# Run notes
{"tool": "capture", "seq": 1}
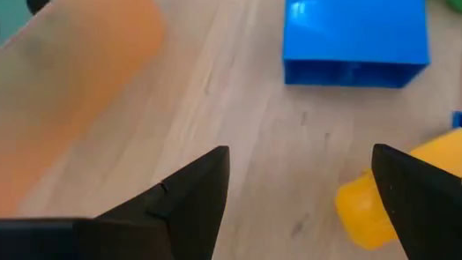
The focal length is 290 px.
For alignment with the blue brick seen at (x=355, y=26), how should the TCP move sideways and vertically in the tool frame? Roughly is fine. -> 29 mm right, 44 mm up
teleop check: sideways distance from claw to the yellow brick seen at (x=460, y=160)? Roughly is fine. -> 62 mm right
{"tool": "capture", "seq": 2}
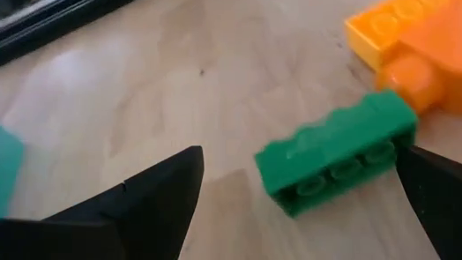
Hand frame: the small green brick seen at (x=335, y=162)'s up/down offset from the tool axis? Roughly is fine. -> 3 mm down
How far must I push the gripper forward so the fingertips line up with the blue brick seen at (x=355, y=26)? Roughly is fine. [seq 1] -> 43 mm
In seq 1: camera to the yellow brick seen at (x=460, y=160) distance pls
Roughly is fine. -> 108 mm
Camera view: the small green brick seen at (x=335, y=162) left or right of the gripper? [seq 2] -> right
